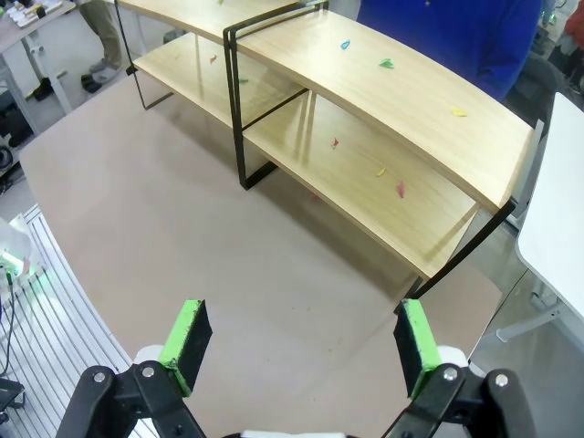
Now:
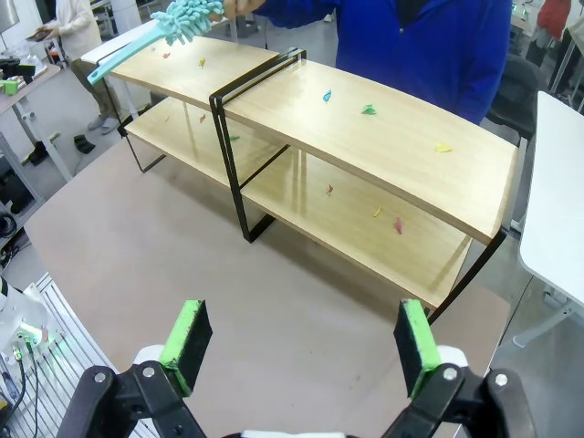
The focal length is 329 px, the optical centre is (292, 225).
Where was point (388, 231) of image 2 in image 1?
[390, 193]
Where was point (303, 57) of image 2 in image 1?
[325, 7]
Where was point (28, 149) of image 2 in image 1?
[34, 84]
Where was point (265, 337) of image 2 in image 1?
[248, 287]
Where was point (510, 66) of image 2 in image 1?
[531, 63]
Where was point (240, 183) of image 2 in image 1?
[243, 125]
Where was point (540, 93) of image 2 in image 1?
[558, 95]
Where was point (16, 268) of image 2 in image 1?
[8, 202]
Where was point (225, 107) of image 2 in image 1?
[239, 41]
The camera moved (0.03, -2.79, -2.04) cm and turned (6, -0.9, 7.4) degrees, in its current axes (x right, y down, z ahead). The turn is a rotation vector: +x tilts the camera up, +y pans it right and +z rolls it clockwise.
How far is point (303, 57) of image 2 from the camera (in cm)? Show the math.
In image 1: (325, 7)
Lens distortion: too large to triangulate
Depth ≈ 53.7 cm
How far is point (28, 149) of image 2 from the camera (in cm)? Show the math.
In image 1: (34, 84)
Lens distortion: too large to triangulate
Depth ≈ 216.9 cm
